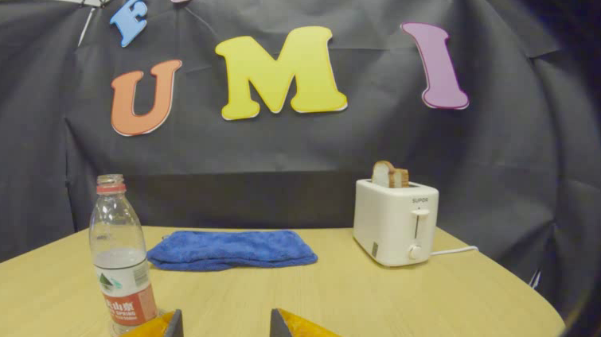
Verify: point (439, 190) has smaller depth from the camera than the wooden table seen at (415, 313).
Answer: no
Relative to the camera, is point (386, 171) nearer than point (223, 125)?
Answer: yes
What's the depth of point (415, 114) in this frame?
Answer: 0.696 metres
How far is point (51, 311) from me, looking through this camera?
Answer: 0.207 metres
Which has the larger depth value, point (48, 231) or point (78, 83)?
Answer: point (78, 83)
